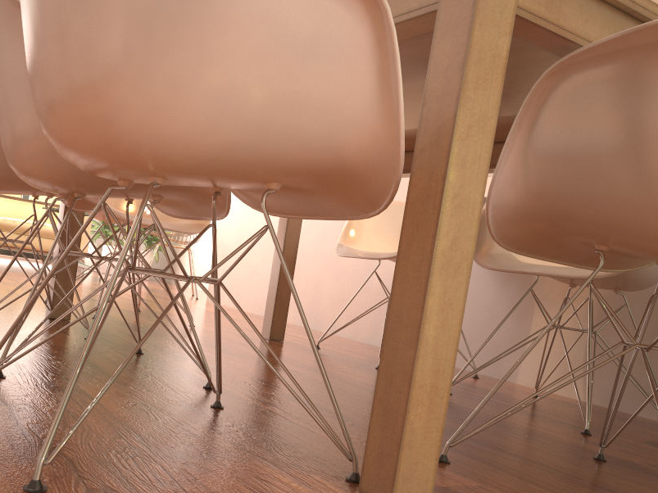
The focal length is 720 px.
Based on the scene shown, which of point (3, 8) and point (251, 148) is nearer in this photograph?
point (251, 148)

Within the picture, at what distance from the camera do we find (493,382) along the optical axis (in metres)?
2.87

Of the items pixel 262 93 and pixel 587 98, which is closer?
pixel 262 93

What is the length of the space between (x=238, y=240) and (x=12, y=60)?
12.1 feet

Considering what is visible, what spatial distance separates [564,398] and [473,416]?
156cm

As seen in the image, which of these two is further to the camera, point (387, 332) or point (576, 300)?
point (576, 300)

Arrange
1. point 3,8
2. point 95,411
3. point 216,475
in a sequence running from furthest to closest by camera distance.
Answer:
point 3,8 > point 95,411 > point 216,475

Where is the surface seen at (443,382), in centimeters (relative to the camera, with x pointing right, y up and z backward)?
(16, -19, -101)

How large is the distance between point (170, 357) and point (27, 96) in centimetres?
89

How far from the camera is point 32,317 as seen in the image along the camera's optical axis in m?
2.58

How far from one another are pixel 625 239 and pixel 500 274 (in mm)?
1988

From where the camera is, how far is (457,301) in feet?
3.34

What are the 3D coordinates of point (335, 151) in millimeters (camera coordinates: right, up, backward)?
(9, 135, -1062)

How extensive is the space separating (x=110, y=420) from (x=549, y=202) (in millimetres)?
842

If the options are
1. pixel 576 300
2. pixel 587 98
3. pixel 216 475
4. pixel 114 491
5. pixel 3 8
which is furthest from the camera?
pixel 576 300

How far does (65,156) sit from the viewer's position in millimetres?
1104

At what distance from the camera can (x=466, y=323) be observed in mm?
3274

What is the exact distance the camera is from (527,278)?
304 cm

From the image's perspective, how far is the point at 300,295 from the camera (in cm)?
444

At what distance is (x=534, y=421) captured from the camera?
6.62 ft

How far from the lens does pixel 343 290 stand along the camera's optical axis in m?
4.08

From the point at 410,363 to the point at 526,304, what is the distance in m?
2.15

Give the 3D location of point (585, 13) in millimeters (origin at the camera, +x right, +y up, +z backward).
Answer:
(382, 345, -1151)
